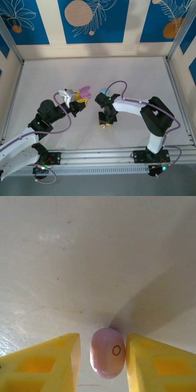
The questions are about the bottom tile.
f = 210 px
Question: Horizontal and vertical move so the jaws point at the pink earbud at pixel (x=108, y=353)?
Answer: Right by 2 millimetres, then down by 2 millimetres

Question: Find the distance between the pink earbud at pixel (x=108, y=353) and the camera.
[1] 63 millimetres
[2] 30 millimetres
[3] 91 millimetres
[4] 44 millimetres
Answer: 3

